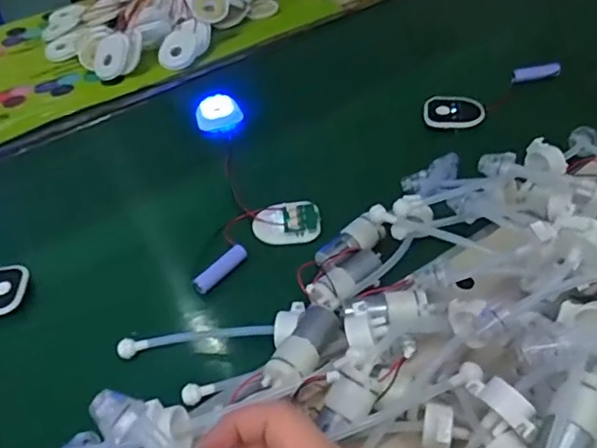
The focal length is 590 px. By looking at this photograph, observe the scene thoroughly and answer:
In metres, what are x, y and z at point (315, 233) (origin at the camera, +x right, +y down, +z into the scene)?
(0.015, 0.008, 0.512)

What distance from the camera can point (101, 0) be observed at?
0.88 meters

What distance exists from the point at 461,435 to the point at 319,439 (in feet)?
0.44

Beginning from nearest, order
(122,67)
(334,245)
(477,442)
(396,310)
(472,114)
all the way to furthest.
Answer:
1. (477,442)
2. (396,310)
3. (334,245)
4. (472,114)
5. (122,67)

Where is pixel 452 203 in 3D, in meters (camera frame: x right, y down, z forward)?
(0.120, -0.016, 0.464)

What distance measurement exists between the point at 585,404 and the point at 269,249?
27.3 centimetres

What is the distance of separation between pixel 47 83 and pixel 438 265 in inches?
22.22

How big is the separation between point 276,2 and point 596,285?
62.1 centimetres

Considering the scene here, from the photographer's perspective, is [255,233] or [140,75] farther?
[140,75]

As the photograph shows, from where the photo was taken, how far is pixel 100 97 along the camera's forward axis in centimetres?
70.7

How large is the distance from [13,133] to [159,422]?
1.525 ft

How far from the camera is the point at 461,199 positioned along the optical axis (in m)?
0.46

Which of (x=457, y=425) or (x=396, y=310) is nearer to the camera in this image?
(x=457, y=425)

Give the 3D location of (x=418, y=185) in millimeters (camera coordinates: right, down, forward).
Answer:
(106, -34, 527)

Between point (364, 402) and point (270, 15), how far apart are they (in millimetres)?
625

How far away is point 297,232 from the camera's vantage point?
20.03 inches

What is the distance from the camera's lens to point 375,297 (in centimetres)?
41.7

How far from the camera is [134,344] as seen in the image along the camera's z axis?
1.419ft

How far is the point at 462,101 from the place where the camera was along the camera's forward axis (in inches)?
24.71

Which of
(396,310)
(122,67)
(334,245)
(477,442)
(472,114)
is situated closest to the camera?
(477,442)

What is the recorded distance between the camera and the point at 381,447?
0.36 metres

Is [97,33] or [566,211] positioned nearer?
[566,211]

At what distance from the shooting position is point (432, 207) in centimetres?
48.0
